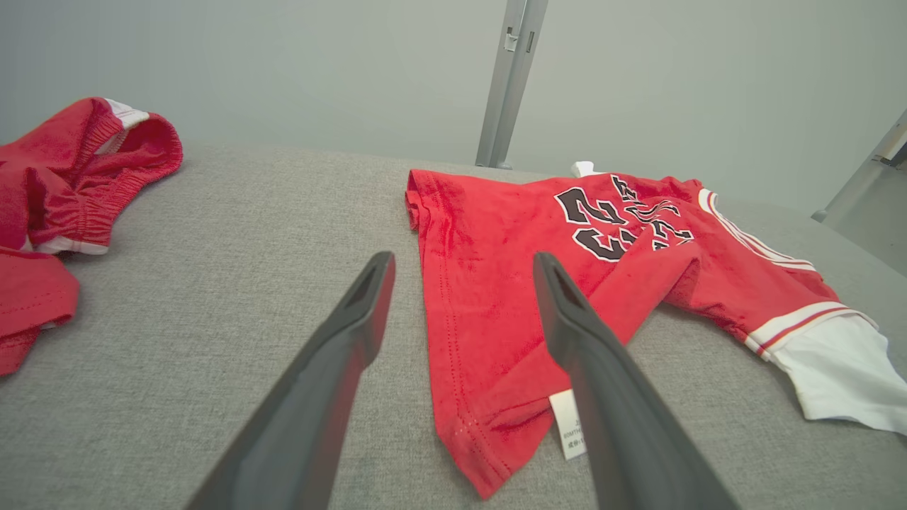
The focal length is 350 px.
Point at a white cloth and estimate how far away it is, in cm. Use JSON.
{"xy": [832, 358], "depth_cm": 21.8}
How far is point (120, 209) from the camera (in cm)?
24.6
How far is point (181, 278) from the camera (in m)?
0.21
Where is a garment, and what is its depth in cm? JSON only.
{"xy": [638, 234], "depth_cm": 31.7}
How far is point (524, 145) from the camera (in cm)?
72.5
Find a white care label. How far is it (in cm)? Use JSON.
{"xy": [562, 399], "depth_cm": 17.5}
